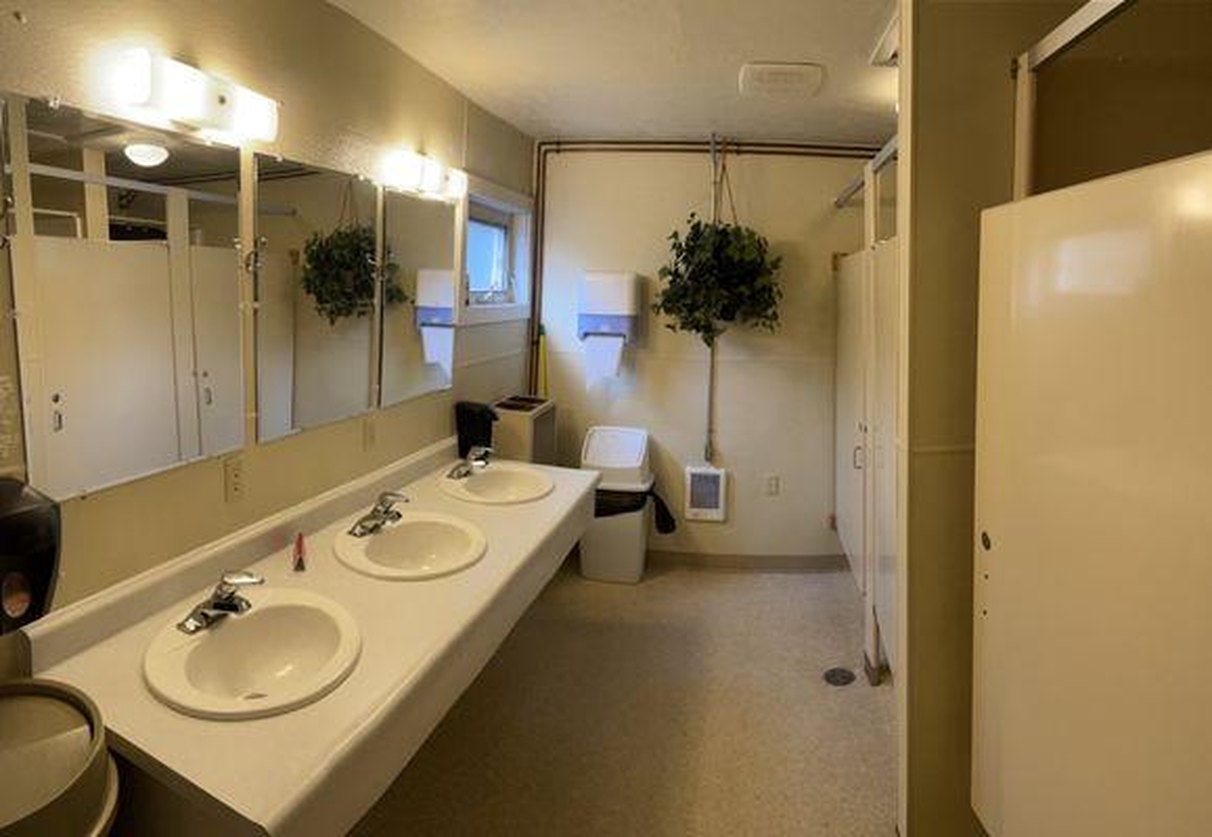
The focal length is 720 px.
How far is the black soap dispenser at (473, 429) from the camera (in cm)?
299.4
